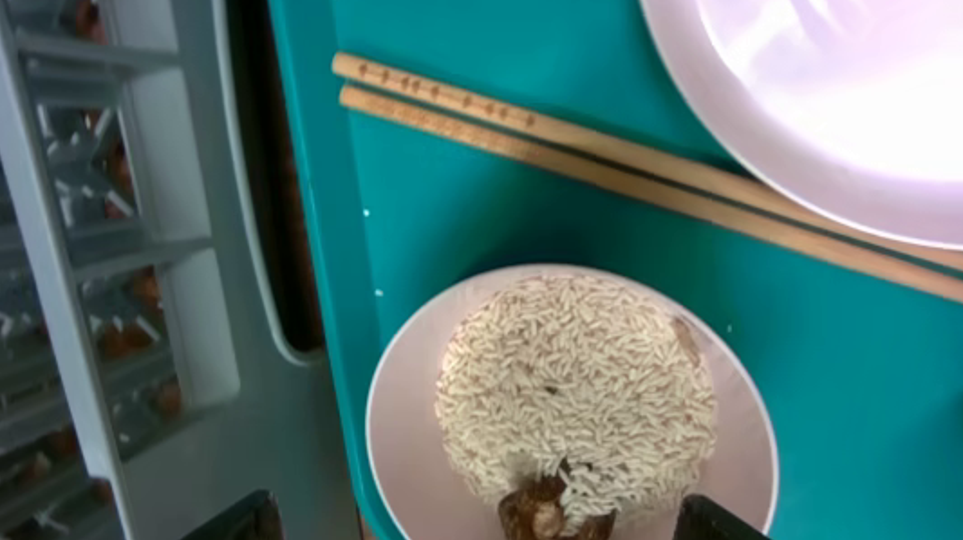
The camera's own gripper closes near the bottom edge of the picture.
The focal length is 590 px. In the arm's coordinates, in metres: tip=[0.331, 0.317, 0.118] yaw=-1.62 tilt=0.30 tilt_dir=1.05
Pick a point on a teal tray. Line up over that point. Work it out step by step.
Teal tray: at (884, 365)
Spot straight below the gripper: (564, 325)
Offset right in the image ≈ 0.098 m
Offset up in the image ≈ -0.007 m
Image right, in the arm's axes = (cos(yaw), sin(yaw)) = (cos(-1.62), sin(-1.62)) = (-0.049, -0.999)
Image up, in the arm's axes = (-sin(yaw), cos(yaw)) = (0.999, -0.049)
Move = offset right * image right + offset up * image up = 0.098 * (-0.049, -0.999) + (-0.007) * (0.999, -0.049) = (-0.012, -0.098) m
Goal = tip + move = (0.331, 0.317) + (-0.012, -0.098) = (0.319, 0.219) m
Distance to move = sqrt((-0.012)^2 + (-0.098)^2) = 0.099 m
Already lined up (within 0.02 m)? 0.099 >= 0.02, so no
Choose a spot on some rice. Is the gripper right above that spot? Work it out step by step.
Rice: at (575, 383)
Spot straight below the gripper: (564, 325)
Offset right in the image ≈ 0.005 m
Offset up in the image ≈ -0.020 m
Image right, in the arm's axes = (cos(yaw), sin(yaw)) = (cos(-1.62), sin(-1.62)) = (-0.049, -0.999)
Image up, in the arm's axes = (-sin(yaw), cos(yaw)) = (0.999, -0.049)
Move = offset right * image right + offset up * image up = 0.005 * (-0.049, -0.999) + (-0.020) * (0.999, -0.049) = (-0.020, -0.004) m
Goal = tip + move = (0.331, 0.317) + (-0.020, -0.004) = (0.311, 0.313) m
Distance to move = sqrt((-0.020)^2 + (-0.004)^2) = 0.02040 m
Lined up (within 0.02 m)? 0.02040 >= 0.02, so no
